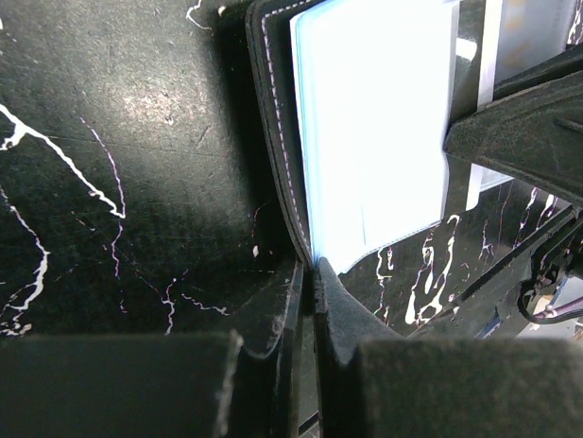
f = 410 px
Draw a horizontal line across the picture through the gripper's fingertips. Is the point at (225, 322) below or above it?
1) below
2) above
1
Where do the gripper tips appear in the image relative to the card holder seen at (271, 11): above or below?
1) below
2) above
1
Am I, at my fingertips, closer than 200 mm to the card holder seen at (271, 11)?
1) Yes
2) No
1
